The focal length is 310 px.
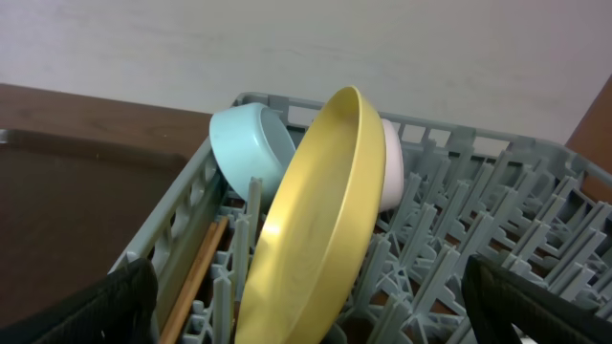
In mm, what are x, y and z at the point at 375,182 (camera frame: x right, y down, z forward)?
(29, 5, 125)

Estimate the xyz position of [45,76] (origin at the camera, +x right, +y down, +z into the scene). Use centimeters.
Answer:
(-47.6, -17.3, 56.8)

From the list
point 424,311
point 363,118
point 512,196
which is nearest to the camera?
point 363,118

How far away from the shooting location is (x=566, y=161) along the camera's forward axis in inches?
17.30

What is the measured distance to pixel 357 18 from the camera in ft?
1.700

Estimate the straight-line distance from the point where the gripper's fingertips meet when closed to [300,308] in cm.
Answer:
3.2

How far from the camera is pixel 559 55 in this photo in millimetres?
547

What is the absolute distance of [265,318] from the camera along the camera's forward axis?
22.1 centimetres

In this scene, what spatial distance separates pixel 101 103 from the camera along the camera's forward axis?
565 millimetres

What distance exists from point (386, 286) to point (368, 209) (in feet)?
0.657

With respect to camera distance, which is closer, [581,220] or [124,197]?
[124,197]

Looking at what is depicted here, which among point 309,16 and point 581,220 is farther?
point 309,16

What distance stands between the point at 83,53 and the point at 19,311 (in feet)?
1.565

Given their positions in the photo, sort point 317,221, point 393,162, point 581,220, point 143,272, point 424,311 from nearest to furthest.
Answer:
point 143,272, point 317,221, point 424,311, point 393,162, point 581,220

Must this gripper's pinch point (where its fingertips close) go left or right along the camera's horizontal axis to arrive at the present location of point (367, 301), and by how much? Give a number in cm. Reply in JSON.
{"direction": "right", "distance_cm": 5.5}

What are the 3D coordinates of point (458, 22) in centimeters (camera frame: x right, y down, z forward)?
(26.4, -25.2, 52.3)

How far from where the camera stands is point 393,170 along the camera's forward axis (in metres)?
0.302

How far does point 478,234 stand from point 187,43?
1.711 ft

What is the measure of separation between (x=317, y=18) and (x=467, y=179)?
0.354m

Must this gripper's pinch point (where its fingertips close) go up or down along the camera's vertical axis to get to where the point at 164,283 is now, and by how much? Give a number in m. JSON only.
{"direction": "down", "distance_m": 0.044}

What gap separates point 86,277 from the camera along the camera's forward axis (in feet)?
0.871

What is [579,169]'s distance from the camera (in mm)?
419

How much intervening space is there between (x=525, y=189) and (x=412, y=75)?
264 mm

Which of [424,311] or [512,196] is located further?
[512,196]

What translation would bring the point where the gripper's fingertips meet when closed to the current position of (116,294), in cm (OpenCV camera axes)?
(-4.6, -0.4, -1.8)

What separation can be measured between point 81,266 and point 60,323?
26.8 cm

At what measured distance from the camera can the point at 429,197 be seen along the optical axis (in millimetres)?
401
